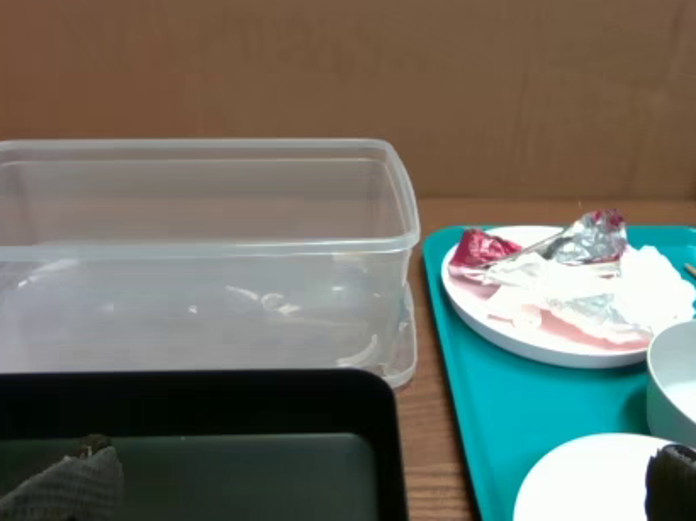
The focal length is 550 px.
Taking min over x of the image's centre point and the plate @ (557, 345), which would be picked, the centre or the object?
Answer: the centre
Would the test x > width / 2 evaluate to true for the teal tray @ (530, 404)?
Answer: yes
